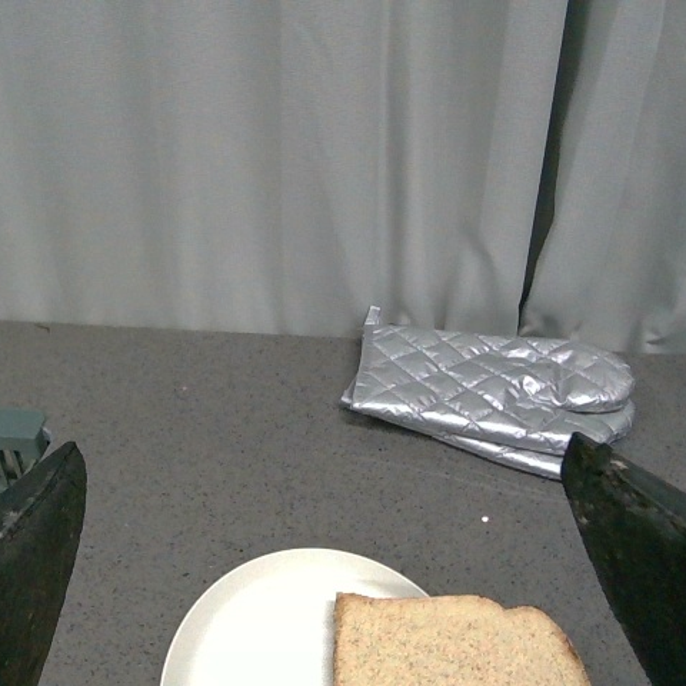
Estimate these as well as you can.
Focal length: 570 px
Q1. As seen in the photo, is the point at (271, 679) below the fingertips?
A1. Yes.

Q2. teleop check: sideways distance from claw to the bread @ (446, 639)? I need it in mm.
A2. 98 mm right, roughly.

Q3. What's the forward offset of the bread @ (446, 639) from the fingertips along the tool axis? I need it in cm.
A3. Looks like 12.5 cm.

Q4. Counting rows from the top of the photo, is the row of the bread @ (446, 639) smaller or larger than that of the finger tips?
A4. The row number is larger for the bread @ (446, 639).

